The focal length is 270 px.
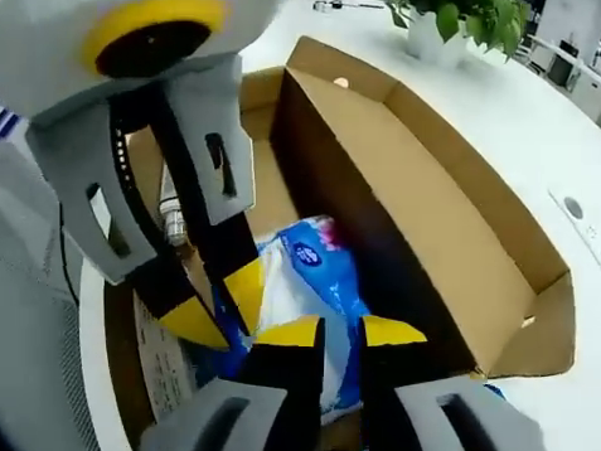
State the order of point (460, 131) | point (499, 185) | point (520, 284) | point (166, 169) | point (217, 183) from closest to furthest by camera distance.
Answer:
point (217, 183) < point (520, 284) < point (499, 185) < point (166, 169) < point (460, 131)

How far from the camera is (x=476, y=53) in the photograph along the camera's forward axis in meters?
0.556

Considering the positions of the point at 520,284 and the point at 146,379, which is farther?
the point at 520,284

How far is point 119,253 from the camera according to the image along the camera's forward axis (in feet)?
0.259

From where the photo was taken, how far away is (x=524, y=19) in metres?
0.265

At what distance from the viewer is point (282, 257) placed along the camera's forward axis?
0.158m

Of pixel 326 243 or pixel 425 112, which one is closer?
pixel 326 243

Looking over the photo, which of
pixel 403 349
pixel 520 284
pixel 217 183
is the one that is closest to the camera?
pixel 403 349

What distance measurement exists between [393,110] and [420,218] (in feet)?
0.704

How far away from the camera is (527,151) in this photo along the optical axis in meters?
0.283

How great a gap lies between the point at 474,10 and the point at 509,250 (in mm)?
458

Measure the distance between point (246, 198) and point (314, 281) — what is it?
0.066 metres

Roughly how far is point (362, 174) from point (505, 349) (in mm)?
125

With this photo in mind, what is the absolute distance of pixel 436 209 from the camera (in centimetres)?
16.0

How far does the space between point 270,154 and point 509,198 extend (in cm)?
24.8

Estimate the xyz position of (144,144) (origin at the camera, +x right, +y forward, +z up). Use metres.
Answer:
(-0.150, 0.211, 0.071)

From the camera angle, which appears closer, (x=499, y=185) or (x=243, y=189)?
(x=243, y=189)

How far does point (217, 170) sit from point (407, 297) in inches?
4.21

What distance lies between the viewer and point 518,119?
338 millimetres

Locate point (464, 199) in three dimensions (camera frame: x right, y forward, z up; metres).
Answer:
(0.149, 0.210, 0.022)

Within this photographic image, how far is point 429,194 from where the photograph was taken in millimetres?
172

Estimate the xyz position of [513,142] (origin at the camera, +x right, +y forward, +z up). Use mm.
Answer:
(321, 295, 121)

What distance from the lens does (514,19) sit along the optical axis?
26.2cm
